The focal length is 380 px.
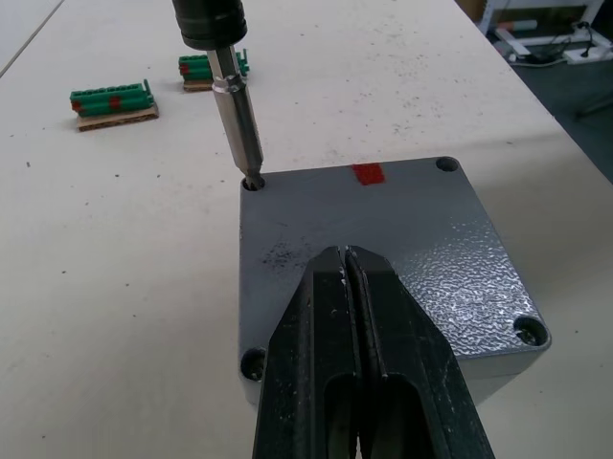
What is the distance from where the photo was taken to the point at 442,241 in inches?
4.41

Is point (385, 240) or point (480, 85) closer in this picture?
point (385, 240)

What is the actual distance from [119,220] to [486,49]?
1.028ft

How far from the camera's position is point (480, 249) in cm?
11.0

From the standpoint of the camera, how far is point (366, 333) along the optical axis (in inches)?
2.59

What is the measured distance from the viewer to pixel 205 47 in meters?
0.09

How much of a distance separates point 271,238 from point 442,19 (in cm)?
34.5

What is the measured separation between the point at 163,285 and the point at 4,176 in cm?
13.6

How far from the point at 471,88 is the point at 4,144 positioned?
322 mm

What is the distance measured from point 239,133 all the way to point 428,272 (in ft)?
0.23

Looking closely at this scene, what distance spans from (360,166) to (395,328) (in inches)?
3.04

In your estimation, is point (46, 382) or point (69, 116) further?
point (69, 116)

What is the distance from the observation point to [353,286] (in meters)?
0.09

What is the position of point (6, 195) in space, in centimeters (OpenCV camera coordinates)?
(-17.1, -1.8, 21.1)

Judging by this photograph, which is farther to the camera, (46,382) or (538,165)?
(538,165)

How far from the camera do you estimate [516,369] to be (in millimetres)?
97

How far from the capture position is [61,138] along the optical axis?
0.24 metres

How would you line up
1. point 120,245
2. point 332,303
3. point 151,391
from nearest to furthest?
point 332,303 → point 151,391 → point 120,245

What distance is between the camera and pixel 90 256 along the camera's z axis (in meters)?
0.18

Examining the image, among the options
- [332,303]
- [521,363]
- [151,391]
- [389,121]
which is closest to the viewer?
[332,303]

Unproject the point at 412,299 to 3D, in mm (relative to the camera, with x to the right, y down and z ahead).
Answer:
(21, 14, 76)

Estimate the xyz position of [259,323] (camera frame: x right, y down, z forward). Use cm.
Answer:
(-1.2, 2.3, 9.2)

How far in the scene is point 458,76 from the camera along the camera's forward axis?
28.9 centimetres
